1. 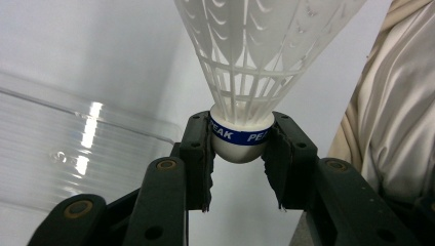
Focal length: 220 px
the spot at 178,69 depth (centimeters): 25.1
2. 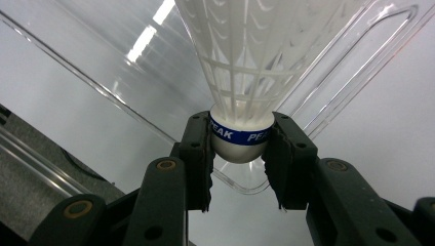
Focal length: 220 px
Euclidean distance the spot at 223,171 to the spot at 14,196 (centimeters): 103.6
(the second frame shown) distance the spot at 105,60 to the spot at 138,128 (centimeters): 5.9
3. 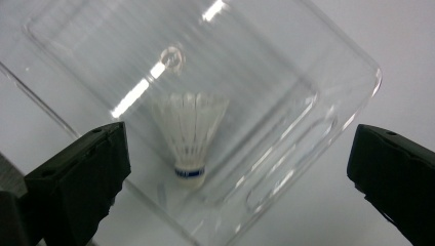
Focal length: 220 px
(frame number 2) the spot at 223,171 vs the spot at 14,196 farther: spot at 14,196
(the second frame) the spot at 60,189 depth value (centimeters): 83.3
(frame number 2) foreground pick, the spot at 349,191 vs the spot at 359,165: spot at 349,191
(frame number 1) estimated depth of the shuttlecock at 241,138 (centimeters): 8.8
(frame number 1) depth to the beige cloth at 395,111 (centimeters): 29.8
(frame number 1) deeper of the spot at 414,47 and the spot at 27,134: spot at 414,47
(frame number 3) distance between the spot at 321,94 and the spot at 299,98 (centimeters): 2.2
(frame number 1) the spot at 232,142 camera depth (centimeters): 9.0
